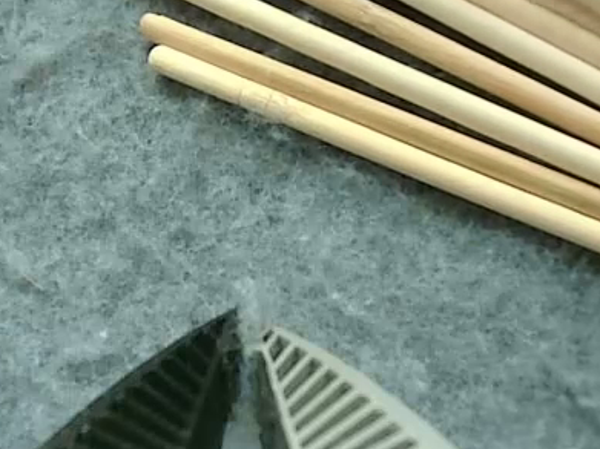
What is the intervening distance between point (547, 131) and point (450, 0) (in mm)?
31

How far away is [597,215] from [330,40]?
6.0cm

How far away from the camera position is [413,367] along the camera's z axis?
5.27 inches

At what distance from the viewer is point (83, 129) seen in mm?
142

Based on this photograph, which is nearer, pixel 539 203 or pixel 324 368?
pixel 324 368

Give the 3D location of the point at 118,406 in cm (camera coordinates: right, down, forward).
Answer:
(-2.5, 2.6, 9.7)

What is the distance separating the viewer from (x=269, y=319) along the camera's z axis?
0.136 metres

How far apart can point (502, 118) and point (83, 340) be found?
93 mm

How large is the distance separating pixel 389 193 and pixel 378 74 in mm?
23

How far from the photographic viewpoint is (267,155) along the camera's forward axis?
0.457ft

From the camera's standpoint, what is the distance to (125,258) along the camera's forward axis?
0.139 m

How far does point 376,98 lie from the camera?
0.454 feet

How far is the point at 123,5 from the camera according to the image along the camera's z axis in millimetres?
144

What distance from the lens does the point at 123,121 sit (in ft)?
0.465

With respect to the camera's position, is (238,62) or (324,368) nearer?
(324,368)

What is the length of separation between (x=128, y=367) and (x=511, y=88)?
92 mm

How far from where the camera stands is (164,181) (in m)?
0.140

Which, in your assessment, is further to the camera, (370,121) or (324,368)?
(370,121)

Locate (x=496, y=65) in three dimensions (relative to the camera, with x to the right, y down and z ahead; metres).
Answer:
(0.038, -0.031, 0.134)

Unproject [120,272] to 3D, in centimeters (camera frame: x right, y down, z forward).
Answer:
(-3.6, 1.0, 13.9)

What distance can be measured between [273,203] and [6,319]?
0.059 m
